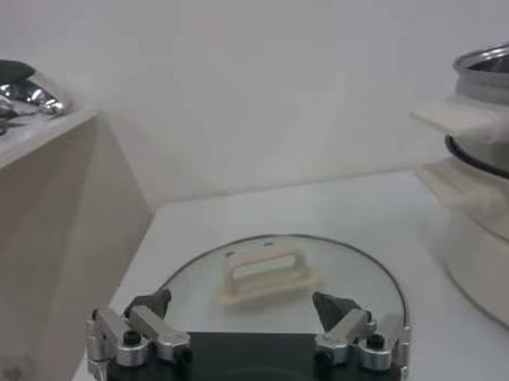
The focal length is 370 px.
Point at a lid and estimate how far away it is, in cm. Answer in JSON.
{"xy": [243, 288], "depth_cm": 39.6}
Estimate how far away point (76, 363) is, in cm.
93.1
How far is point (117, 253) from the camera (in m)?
0.776
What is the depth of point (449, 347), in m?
0.326
